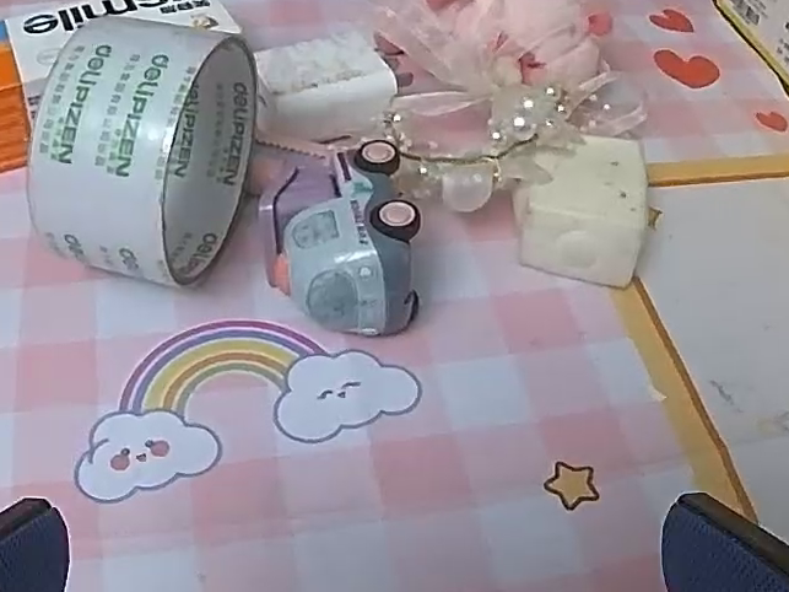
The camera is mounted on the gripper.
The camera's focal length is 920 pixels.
Is the white cheese-shaped block at pixel (583, 210) thinner than 2 cm across?
no
Going from the white cheese-shaped block at pixel (583, 210) to the grey toy car at pixel (347, 247), what are the camera-frame left/right, up/down and forward/back distances? Use cm. Positive means right and up and forward.
(-7.8, -1.4, -3.4)
